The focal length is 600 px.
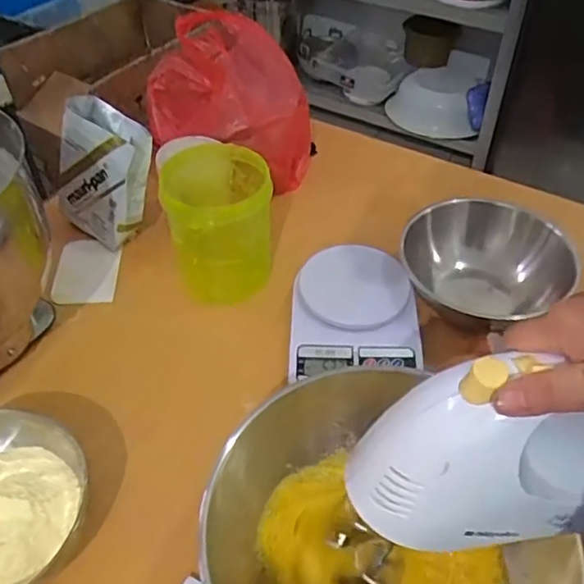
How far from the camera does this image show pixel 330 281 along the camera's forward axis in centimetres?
67.2

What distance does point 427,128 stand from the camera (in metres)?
2.05

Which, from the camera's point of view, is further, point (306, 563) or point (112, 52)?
point (112, 52)

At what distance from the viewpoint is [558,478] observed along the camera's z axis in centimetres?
33.2

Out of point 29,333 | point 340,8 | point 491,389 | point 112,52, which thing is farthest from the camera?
point 340,8

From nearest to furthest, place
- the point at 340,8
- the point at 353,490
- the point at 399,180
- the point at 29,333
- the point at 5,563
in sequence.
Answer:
1. the point at 353,490
2. the point at 5,563
3. the point at 29,333
4. the point at 399,180
5. the point at 340,8

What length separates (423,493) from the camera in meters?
0.33

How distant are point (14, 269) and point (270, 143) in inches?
15.15

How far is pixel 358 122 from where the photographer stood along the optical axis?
2.30 metres

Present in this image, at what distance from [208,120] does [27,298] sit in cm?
35.8

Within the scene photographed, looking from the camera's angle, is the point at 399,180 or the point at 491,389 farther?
the point at 399,180

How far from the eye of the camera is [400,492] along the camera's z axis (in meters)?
0.34

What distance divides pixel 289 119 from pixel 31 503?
21.65 inches

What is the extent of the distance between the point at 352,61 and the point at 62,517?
1.98 metres

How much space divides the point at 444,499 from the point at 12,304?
44.9 cm

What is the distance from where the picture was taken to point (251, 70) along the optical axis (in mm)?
812

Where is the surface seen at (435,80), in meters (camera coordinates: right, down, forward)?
(0.481, -0.706, 1.999)

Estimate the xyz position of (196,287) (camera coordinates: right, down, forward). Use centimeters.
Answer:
(-10.8, -0.5, 67.9)

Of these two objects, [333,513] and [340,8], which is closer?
[333,513]

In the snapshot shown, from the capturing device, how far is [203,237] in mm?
629

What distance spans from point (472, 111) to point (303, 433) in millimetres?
1634

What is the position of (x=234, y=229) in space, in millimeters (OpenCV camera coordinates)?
(-61, -67, 635)

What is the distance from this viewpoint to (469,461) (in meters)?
0.32
